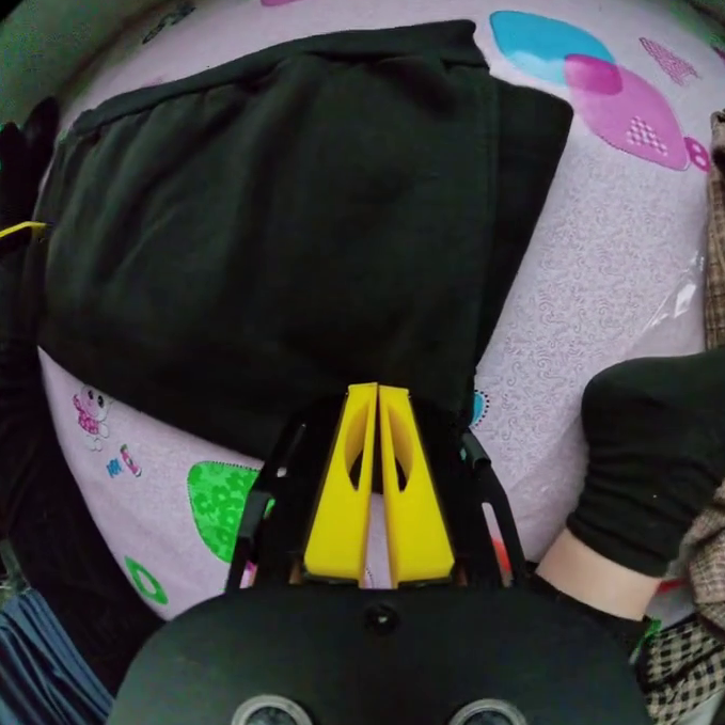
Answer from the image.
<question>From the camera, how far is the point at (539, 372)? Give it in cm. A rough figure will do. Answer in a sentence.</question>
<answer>The distance from the camera to the point at (539, 372) is 18 cm.</answer>
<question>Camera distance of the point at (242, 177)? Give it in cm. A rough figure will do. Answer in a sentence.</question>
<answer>The point at (242, 177) has a depth from the camera of 17 cm.</answer>
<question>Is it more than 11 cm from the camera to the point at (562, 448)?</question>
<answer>Yes.</answer>
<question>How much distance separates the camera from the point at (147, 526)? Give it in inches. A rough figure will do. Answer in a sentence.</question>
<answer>Relative to the camera, the point at (147, 526) sits at a depth of 11 in.</answer>
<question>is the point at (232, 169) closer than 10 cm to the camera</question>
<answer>No.</answer>
